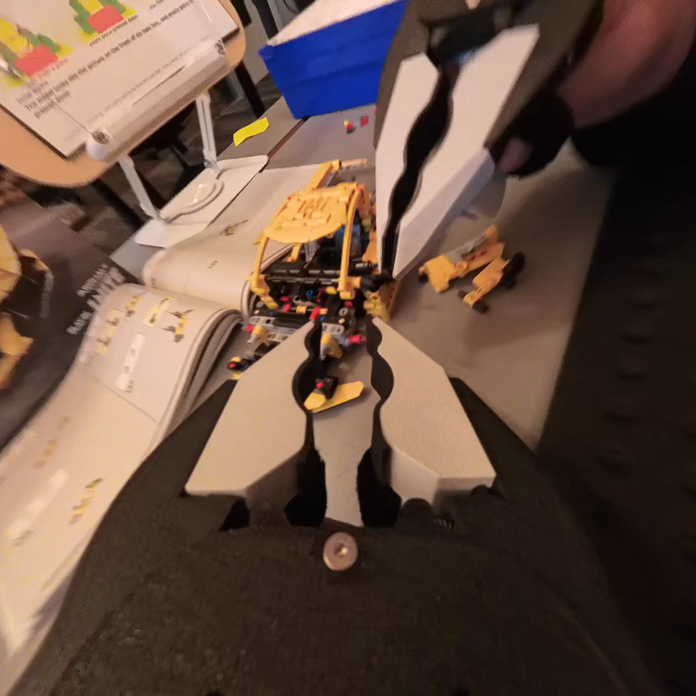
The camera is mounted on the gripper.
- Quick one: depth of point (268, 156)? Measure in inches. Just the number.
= 19.5
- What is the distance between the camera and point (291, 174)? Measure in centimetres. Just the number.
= 42.1
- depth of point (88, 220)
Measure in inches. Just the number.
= 115.3
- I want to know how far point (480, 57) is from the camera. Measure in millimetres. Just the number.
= 119
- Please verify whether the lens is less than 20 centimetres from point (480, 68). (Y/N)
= Y
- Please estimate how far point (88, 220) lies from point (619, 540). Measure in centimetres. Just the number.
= 413.4
